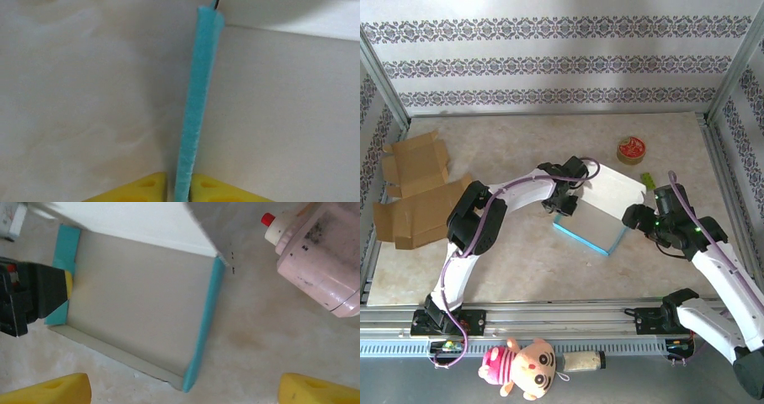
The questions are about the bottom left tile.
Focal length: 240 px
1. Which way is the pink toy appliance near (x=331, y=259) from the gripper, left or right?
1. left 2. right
2
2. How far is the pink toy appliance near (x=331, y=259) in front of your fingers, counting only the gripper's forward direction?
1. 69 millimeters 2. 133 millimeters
1
